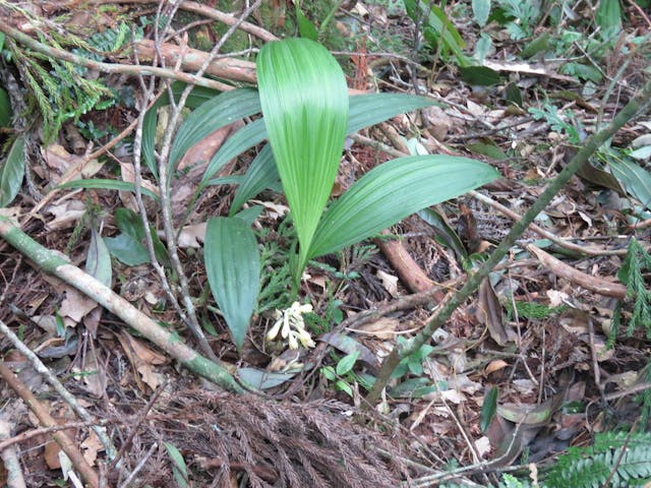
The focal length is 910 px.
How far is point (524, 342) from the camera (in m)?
1.273
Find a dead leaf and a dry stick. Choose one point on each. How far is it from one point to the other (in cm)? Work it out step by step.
Dead leaf: pixel (491, 313), depth: about 129.3 cm
Dry stick: pixel (500, 207), depth: about 133.6 cm
Difference across the image: about 15.3 cm
Depth difference = 133.6 - 129.3 = 4.3 cm
Straight-line distance = sqrt(difference across the image^2 + depth difference^2) = sqrt(15.3^2 + 4.3^2) = 15.9 cm
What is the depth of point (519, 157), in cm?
159.8
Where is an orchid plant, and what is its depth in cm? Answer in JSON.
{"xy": [304, 170], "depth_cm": 110.2}
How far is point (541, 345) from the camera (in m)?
1.268
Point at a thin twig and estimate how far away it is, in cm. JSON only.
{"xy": [137, 424], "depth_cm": 94.5}
